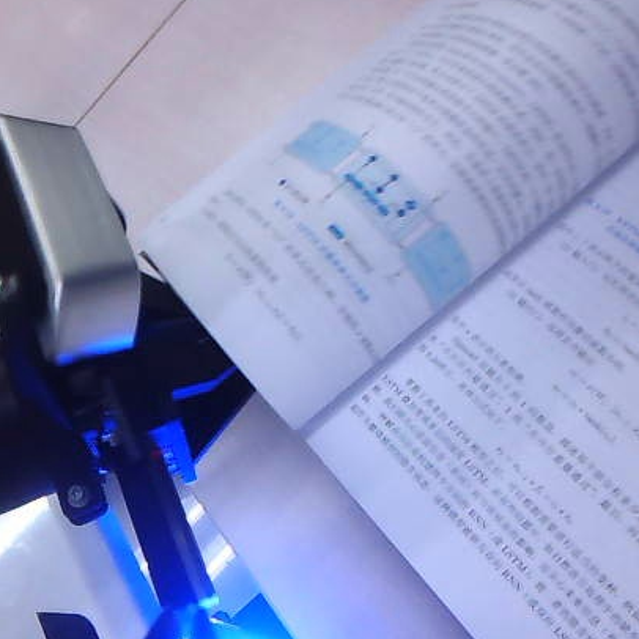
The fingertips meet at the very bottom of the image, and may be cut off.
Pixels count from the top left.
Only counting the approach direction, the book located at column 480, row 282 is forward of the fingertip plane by 20.3 cm.
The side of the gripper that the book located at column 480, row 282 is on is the right.
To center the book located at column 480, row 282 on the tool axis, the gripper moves 9.6 cm to the right and 5.2 cm down.
